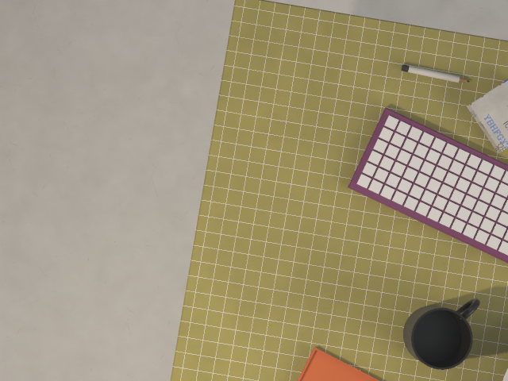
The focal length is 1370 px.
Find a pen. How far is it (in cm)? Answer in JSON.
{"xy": [432, 74], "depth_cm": 201.2}
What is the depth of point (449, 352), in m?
1.997
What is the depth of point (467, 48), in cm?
202.4
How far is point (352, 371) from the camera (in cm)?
199.7
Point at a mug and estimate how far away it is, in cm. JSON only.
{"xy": [440, 335], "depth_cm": 199.8}
